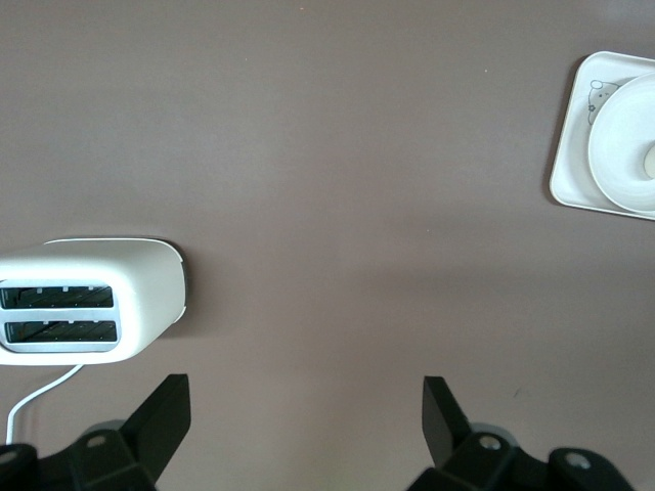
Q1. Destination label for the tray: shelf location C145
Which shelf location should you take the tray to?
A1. The tray should go to shelf location C145.

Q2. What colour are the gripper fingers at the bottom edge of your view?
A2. Black

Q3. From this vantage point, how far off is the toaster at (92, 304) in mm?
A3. 465 mm

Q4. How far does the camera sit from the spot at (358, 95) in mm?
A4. 570 mm

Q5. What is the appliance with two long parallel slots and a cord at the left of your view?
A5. Toaster

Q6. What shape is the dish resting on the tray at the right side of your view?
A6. Round

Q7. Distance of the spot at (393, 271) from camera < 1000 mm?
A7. Yes

